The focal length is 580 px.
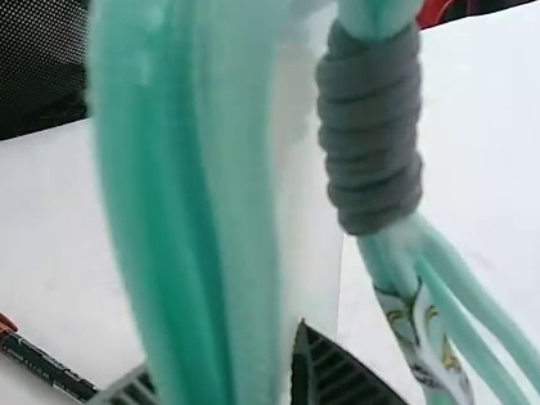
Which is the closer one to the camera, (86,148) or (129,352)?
(129,352)

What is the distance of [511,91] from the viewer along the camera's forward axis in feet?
1.503

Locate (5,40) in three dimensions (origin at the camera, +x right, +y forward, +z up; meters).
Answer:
(-0.226, 0.498, 0.138)

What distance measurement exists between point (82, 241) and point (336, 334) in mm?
172

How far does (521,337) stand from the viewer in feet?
0.923

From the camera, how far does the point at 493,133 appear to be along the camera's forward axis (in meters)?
0.420

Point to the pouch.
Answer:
(201, 176)

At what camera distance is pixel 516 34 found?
52.5 centimetres

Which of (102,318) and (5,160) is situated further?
(5,160)

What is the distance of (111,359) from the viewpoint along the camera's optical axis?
29.4 centimetres

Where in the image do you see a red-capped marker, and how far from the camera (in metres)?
(19, 345), 0.288 metres

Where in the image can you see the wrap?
[370, 126]

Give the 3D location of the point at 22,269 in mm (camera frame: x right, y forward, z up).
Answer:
(-151, 347, -41)

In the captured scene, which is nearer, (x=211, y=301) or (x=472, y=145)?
(x=211, y=301)

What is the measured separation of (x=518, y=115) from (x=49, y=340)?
1.158ft

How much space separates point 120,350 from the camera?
0.298 meters

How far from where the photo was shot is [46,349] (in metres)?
0.301

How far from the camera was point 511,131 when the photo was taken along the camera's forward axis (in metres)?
0.420

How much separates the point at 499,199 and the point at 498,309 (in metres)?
0.095

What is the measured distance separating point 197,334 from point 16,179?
0.365m
